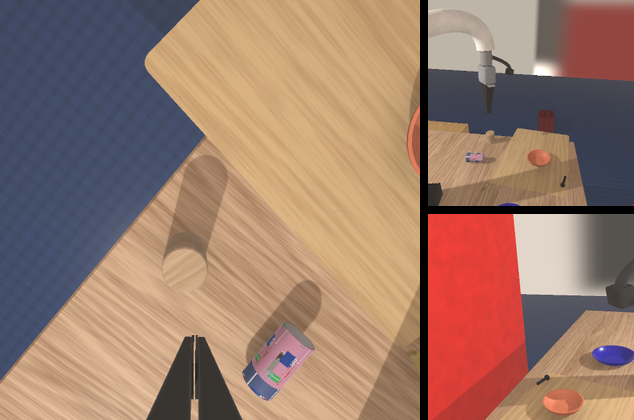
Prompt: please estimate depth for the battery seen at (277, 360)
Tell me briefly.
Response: Estimated at 29 cm.

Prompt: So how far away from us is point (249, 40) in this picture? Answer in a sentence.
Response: I'd say 27 cm.

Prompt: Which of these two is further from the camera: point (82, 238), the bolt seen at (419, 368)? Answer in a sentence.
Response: Point (82, 238) lies farther out.

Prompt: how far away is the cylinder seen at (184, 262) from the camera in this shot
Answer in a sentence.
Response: The cylinder seen at (184, 262) sits about 25 cm away.

